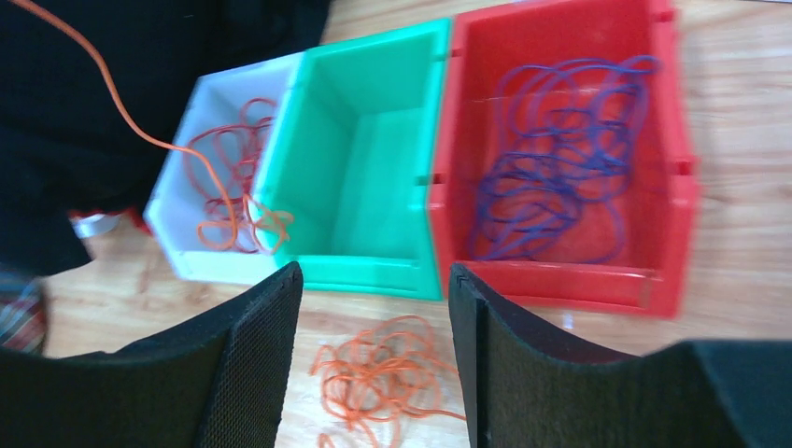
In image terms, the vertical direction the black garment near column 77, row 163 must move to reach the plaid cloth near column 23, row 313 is down.
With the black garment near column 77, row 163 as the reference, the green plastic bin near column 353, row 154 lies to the right in the picture.
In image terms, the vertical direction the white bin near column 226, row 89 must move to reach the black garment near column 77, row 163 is down.
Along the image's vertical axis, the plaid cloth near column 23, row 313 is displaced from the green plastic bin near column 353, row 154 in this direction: down.
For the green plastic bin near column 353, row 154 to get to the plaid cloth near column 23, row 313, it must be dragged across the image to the left.
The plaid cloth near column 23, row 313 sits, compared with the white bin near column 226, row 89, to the left in the photo.
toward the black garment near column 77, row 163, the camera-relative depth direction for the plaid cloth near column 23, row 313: closer
